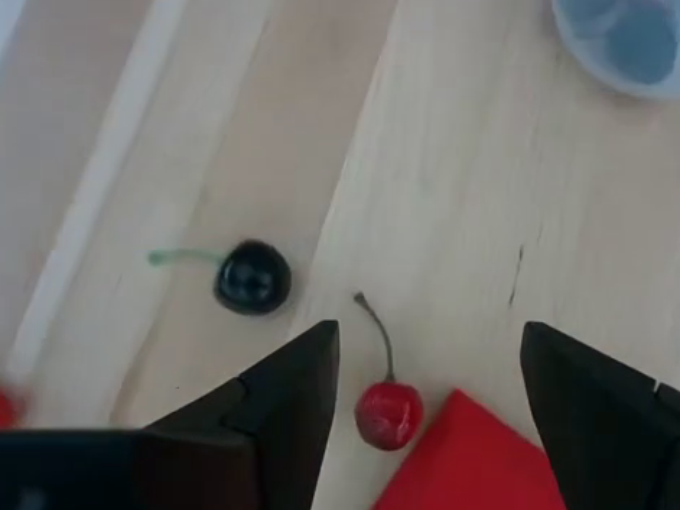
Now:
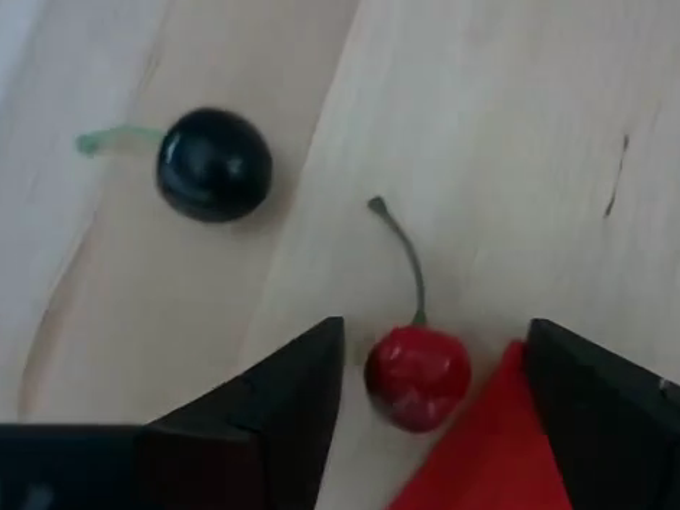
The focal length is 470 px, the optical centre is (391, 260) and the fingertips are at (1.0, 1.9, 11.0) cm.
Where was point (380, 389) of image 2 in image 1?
[364, 424]
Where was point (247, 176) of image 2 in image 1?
[274, 286]
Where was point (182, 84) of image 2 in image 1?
[224, 215]
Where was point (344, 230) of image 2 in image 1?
[337, 315]
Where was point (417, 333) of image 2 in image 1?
[388, 386]
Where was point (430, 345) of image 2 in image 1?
[397, 393]
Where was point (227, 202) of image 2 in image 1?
[260, 303]
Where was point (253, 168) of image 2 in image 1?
[278, 280]
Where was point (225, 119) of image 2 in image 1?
[262, 249]
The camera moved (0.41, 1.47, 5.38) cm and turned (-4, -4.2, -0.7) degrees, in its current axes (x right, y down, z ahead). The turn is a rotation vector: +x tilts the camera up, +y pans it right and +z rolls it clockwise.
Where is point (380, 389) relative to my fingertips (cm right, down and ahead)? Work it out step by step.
In image 1: (364, 424)
Lens distortion: small
Corrected for the turn = (364, 424) rotated by (4, 4.2, 0.7) degrees = (397, 388)
Disparity in x = 397 - 380 = 17 px
Pixels from centre = 397 - 391 = 6 px
Depth = (focal length * move right - pixels from centre * move ahead) / disparity = (470 * 0.41 - 6 * 5.38) / 17 = (192.7 - 32.28) / 17 = 160.42 / 17 = 9.4 cm
Right of the camera = (x - centre x) * depth / focal length = (380 - 391) * 9.4 / 470 = -0.2 cm
Down from the camera = (y - centre y) * depth / focal length = (389 - 260) * 9.4 / 470 = 2.6 cm
Offset = (right, down, depth) - fingertips = (-0.2, 2.6, 9.4) - (1.0, 1.9, 11.0) = (-1.2, 0.7, -1.6) cm
Between the fingers? yes
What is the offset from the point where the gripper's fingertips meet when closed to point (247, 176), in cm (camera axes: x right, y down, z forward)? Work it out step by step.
In image 1: (274, 286)
Lens distortion: small
Corrected for the turn = (274, 286) rotated by (4, 4.2, 0.7) degrees = (310, 252)
Disparity in y = 252 - 176 = 76 px
Pixels from centre = 252 - 260 = -8 px
Depth = (focal length * move down - pixels from centre * move ahead) / disparity = (470 * 1.47 - (-8) * 5.38) / 76 = (690.9 - (-43.04)) / 76 = 733.94 / 76 = 9.7 cm
Right of the camera = (x - centre x) * depth / focal length = (247 - 391) * 9.7 / 470 = -3.0 cm
Down from the camera = (y - centre y) * depth / focal length = (176 - 260) * 9.7 / 470 = -1.7 cm
Offset = (right, down, depth) - fingertips = (-3.0, -1.7, 9.7) - (1.0, 1.9, 11.0) = (-4.0, -3.6, -1.3) cm
Between the fingers? no
